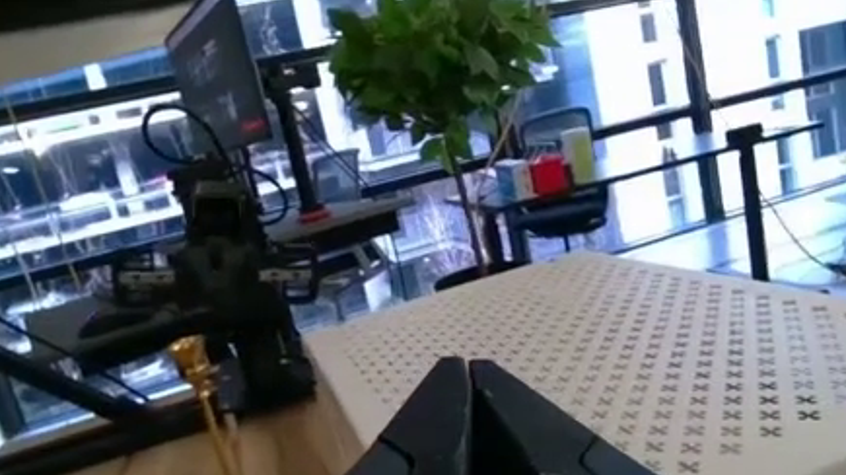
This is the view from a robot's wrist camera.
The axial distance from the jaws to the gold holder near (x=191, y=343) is 334 millimetres.
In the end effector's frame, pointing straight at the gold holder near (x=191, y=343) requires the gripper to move down.
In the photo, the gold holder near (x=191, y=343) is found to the left of the gripper.
